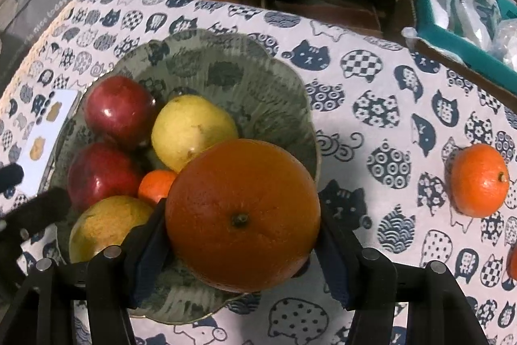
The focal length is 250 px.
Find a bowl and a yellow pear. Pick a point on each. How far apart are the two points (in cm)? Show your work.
Bowl: pixel (230, 68), depth ≈ 24.5 cm
Yellow pear: pixel (190, 125), depth ≈ 15.7 cm
Gap in the image plane ≈ 6.7 cm
Depth gap = 24.5 - 15.7 = 8.8 cm
Straight-line distance = sqrt(gap in the image plane^2 + depth gap^2) = sqrt(6.7^2 + 8.8^2) = 11.1 cm
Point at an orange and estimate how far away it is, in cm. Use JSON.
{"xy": [243, 210], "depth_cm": 8.0}
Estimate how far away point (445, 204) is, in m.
0.156
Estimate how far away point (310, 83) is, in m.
0.217
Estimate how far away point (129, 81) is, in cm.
20.4
